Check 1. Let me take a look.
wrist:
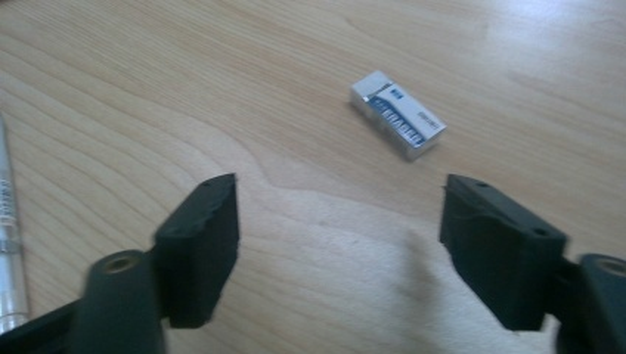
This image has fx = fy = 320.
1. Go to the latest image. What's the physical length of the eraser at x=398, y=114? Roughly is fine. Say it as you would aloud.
Four centimetres.
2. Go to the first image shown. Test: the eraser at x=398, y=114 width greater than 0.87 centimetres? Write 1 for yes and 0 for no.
1
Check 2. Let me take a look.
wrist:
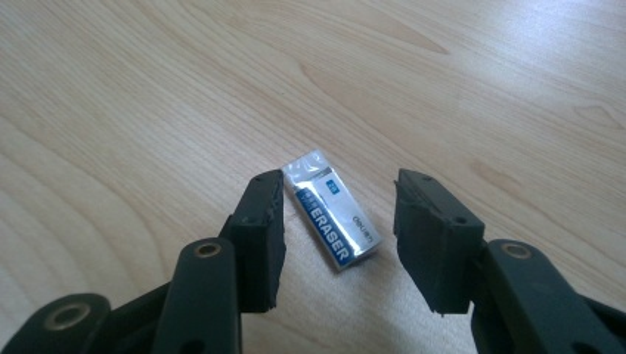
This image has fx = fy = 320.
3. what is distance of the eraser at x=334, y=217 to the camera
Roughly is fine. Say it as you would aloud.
Eleven centimetres.
